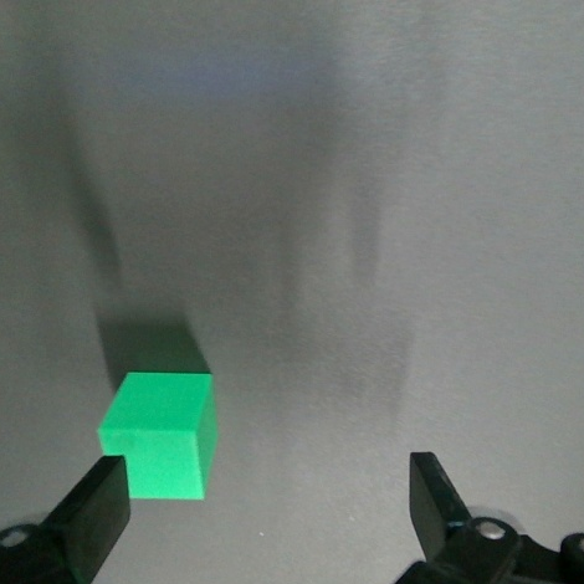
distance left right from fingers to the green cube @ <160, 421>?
0.040 metres to the left
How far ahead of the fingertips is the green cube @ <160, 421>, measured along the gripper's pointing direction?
approximately 0.011 metres
